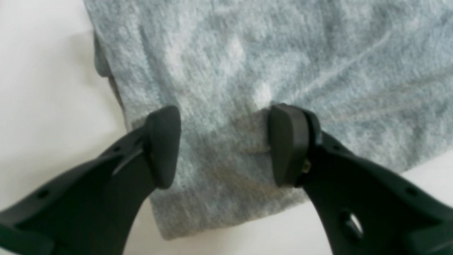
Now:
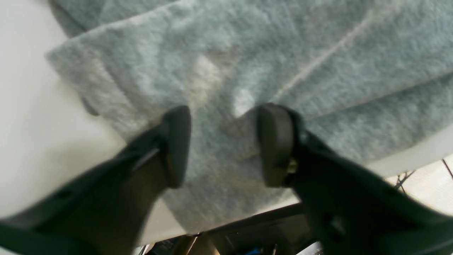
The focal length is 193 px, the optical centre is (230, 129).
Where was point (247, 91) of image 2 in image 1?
moved
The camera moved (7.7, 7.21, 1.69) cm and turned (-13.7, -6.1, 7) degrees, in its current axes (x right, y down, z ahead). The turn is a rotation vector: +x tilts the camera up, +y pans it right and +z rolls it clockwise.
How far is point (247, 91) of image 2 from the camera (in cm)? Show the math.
In image 1: it moved, so can't triangulate
Estimated depth ≈ 10.2 cm
